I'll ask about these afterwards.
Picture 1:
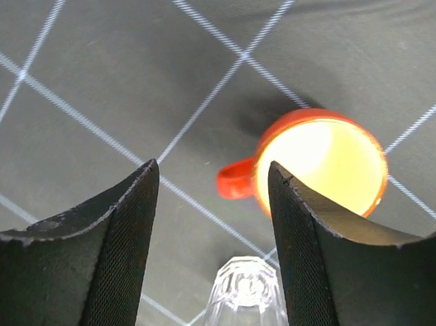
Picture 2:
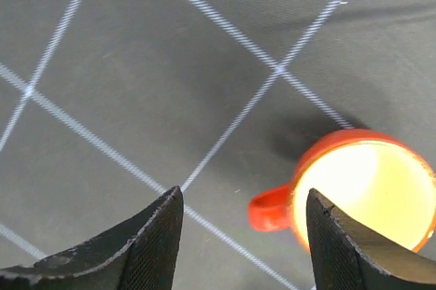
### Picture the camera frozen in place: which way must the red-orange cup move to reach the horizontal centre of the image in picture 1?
left

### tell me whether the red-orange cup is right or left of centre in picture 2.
right

